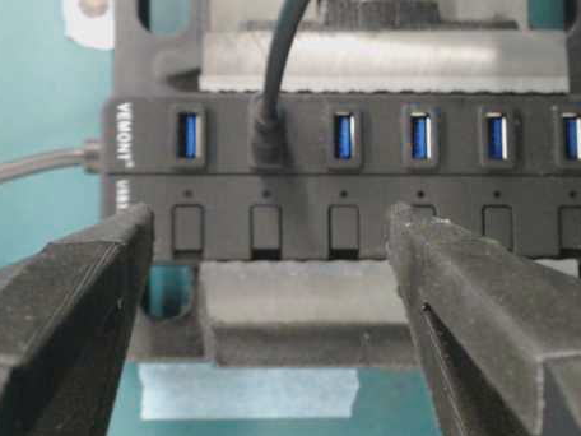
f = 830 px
* **distance camera to the point at (163, 128):** 8.7 in
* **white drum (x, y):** no white drum visible
* **distance camera to the point at (103, 45):** 11.0 in
* **the hub at (385, 180) distance to camera:** 8.8 in
* **the USB at (266, 137) camera distance:** 8.0 in
